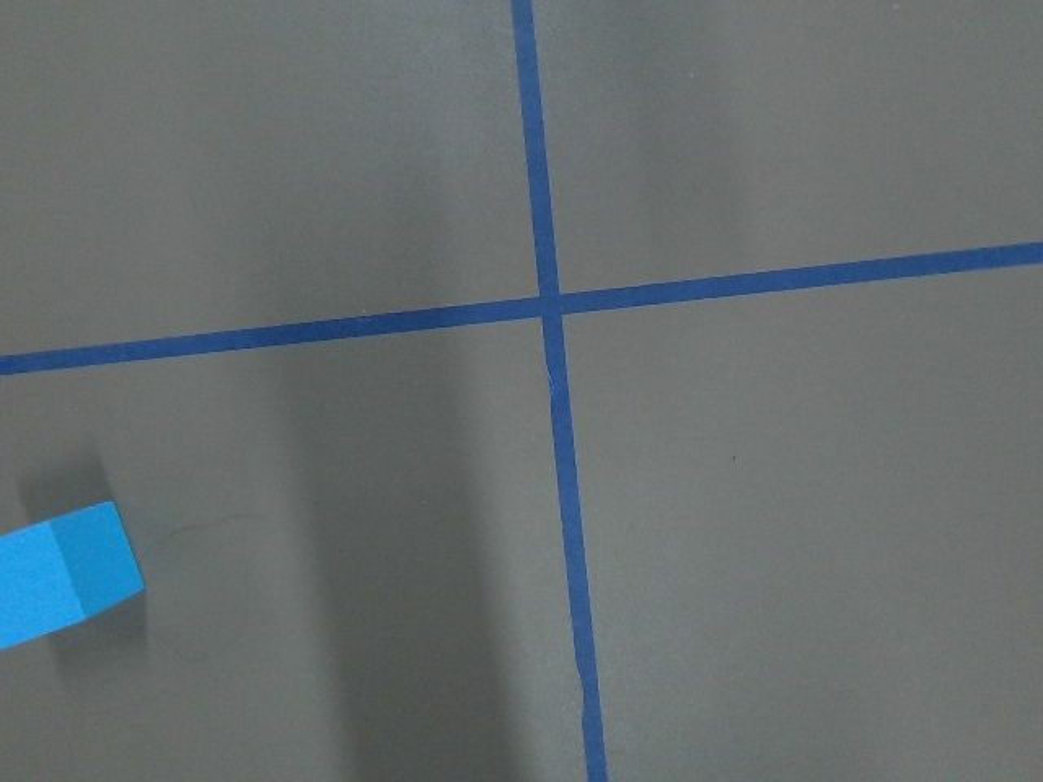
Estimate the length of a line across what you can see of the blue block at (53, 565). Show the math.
True span ~ 4.8 cm
Endpoints: (39, 523), (74, 623)
Span in the image = sqrt((74 - 39)**2 + (623 - 523)**2) = 106 px
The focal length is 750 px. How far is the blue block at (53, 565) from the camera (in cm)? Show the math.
Distance = focal length * true span / span in the image = 750 * 4.8 / 106 = 34.0 cm
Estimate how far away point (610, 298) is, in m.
0.368
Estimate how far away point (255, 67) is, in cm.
37.6
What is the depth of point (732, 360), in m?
0.364
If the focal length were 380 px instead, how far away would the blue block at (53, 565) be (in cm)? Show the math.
Distance = focal length * true span / span in the image = 380 * 4.8 / 106 = 17.2 cm
